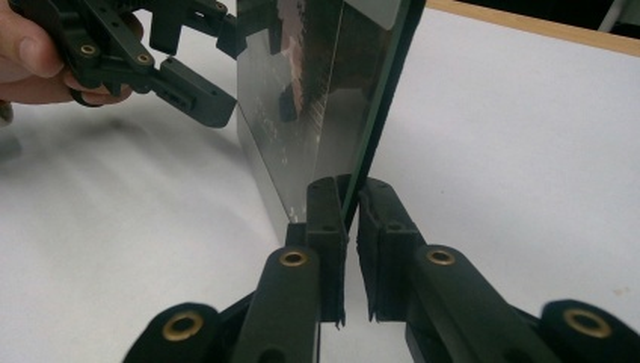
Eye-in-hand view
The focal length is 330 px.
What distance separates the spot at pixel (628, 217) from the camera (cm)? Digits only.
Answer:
18.2
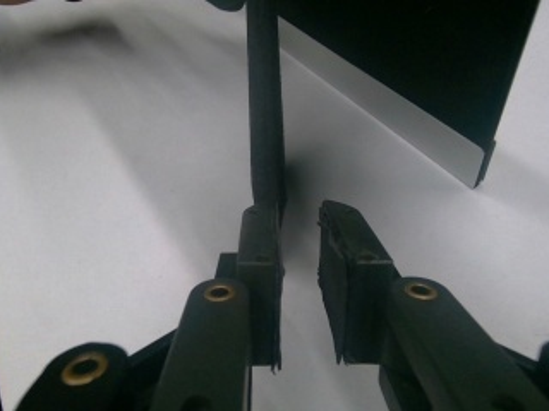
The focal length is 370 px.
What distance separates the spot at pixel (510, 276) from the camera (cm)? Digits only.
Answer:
13.4
